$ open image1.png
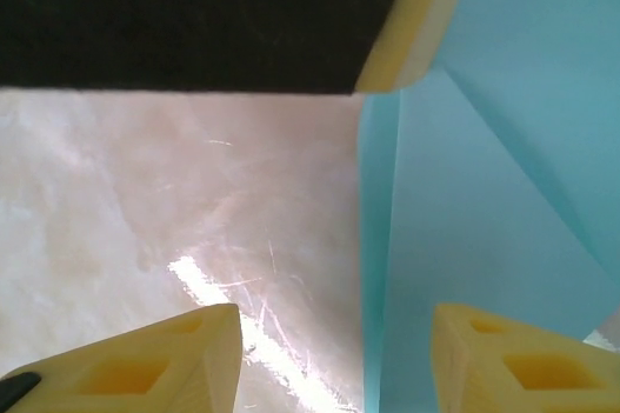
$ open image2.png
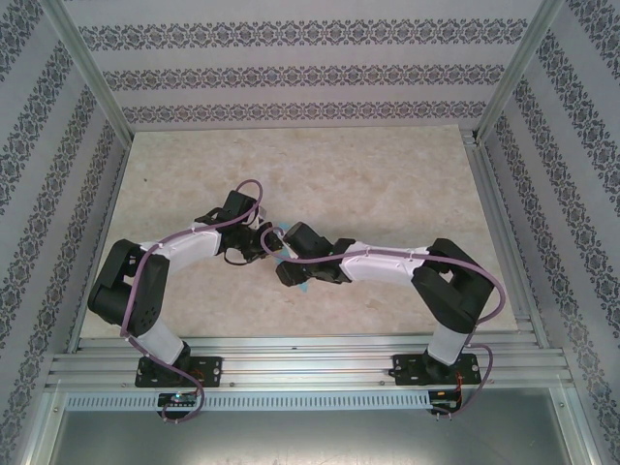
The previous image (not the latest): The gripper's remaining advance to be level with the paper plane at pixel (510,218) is 1.5 in.
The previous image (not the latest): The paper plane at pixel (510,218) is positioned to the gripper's right.
